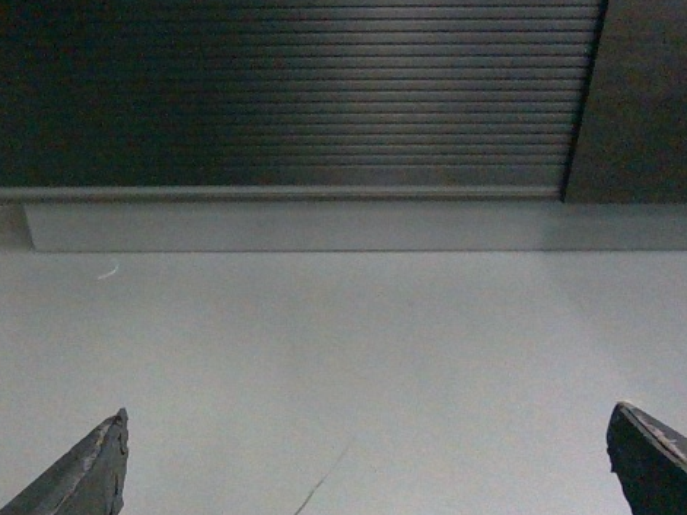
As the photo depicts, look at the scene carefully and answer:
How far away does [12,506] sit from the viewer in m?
0.070

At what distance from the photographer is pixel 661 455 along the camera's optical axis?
85 mm

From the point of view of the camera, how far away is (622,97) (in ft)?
3.990

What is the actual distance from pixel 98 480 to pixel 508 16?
1238 millimetres

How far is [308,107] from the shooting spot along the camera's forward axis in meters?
1.228

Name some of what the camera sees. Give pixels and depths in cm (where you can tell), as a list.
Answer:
- plain dark panel (683, 69)
- checkout (267, 69): 119.2 cm

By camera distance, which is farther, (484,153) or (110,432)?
(484,153)

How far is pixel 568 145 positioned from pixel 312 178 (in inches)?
21.40

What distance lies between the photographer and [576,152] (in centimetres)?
126.6

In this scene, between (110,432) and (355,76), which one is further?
(355,76)

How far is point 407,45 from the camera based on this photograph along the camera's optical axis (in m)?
1.183

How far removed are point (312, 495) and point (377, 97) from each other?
31.46 inches

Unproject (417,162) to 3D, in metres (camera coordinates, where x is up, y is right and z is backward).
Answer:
(0.202, 0.159, -1.285)

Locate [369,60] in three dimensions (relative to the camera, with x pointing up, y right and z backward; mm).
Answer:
(389, 51, -1192)

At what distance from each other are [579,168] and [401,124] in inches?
15.25

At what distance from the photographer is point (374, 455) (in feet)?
2.804

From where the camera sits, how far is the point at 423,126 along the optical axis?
125.2 centimetres
